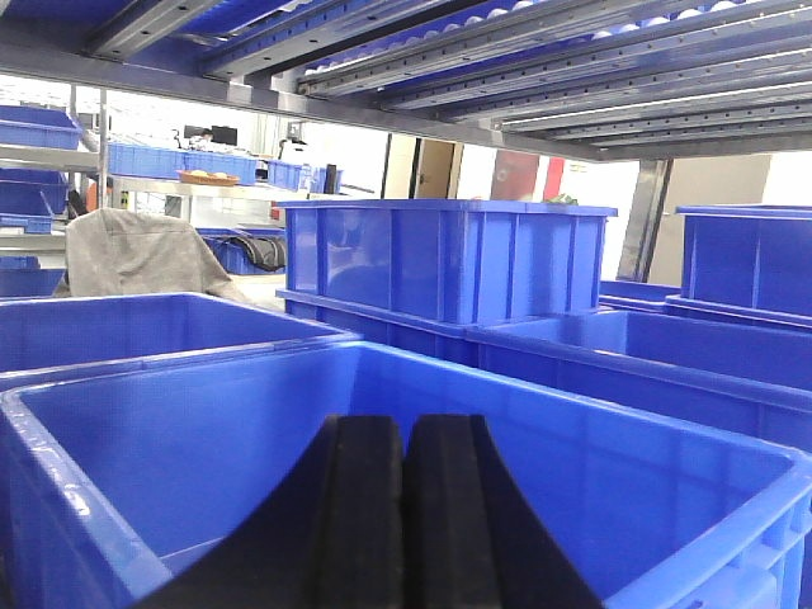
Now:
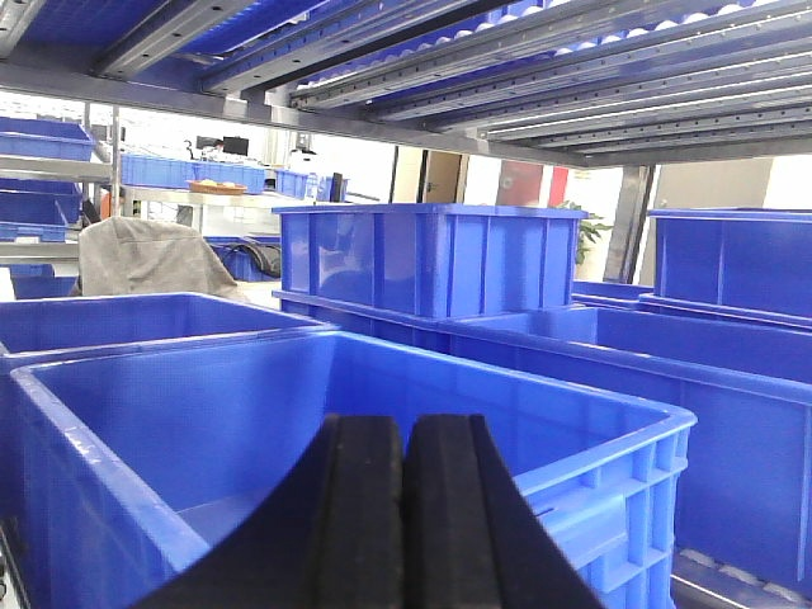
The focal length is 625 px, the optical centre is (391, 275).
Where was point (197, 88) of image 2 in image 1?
[198, 71]
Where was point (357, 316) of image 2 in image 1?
[372, 320]
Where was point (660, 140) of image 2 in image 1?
[682, 133]
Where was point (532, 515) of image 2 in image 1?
on the gripper
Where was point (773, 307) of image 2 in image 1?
[810, 311]
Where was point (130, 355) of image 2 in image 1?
[132, 374]
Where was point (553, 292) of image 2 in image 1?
[581, 294]
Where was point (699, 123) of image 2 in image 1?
[732, 115]
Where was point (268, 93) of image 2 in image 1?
[274, 78]
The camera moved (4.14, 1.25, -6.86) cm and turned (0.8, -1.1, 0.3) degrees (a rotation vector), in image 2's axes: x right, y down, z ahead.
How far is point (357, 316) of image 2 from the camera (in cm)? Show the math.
Match in image 1: (372, 320)
Lens distortion: small
Corrected for the turn = (372, 320) rotated by (-0.8, 1.1, -0.3) degrees = (384, 329)
Shift in x = 384 − 357 = 27 px
Pixels from centre = 384 − 391 = -7 px
Depth = (focal length × move right − pixels from centre × move ahead) / shift = (625 × 4.14 − (-7) × (-6.86)) / 27 = (2587.5 − 48.02) / 27 = 2539.48 / 27 = 94.1 cm
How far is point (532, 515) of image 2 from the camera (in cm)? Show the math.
Match in image 1: it moves with the camera, so can't triangulate
Depth ≈ 8.7 cm
